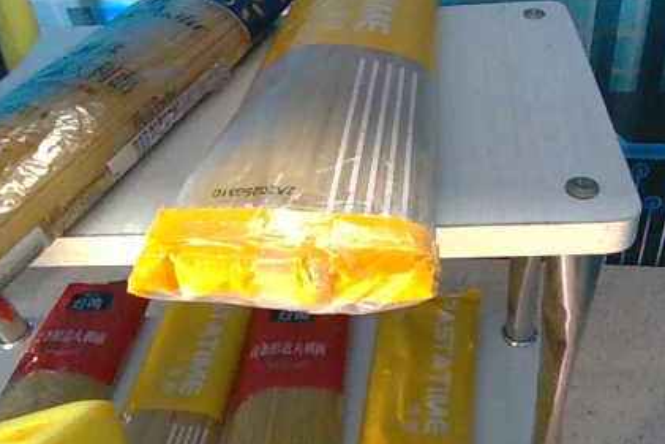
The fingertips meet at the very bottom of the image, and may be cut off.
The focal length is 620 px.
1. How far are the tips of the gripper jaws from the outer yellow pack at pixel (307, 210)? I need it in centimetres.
10.4 centimetres.
